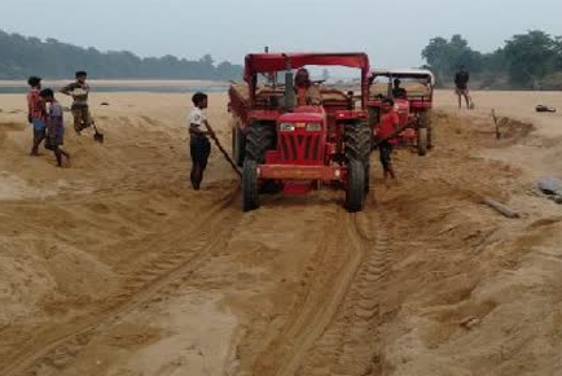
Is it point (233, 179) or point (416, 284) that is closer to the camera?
point (416, 284)

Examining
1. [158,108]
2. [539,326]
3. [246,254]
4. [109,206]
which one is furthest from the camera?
[158,108]

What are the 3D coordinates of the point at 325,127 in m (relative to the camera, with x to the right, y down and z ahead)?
(0.63, -0.84, 9.21)

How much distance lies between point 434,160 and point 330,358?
384 inches

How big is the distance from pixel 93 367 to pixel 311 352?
1414 millimetres

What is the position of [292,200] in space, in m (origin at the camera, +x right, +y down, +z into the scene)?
(0.17, 0.17, 9.67)

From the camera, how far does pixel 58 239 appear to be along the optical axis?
291 inches

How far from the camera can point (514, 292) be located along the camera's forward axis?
457 cm

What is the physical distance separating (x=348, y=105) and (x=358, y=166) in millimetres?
2407

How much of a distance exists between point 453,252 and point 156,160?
881 cm

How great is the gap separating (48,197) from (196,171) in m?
2.25

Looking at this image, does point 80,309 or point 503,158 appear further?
point 503,158

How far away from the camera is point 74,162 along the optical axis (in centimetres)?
1240

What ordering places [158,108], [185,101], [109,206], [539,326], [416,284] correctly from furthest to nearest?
[185,101] > [158,108] > [109,206] > [416,284] > [539,326]

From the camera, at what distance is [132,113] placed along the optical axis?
1872 cm

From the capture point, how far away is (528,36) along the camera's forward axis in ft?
183

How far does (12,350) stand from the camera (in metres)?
4.93

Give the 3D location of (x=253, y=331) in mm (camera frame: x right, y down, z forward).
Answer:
(-194, 1043, 4994)

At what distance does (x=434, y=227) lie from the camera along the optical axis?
25.3 ft

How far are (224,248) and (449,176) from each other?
521 centimetres

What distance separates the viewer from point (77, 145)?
13182 millimetres

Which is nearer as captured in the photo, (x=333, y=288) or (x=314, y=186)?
(x=333, y=288)

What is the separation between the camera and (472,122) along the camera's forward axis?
21382mm
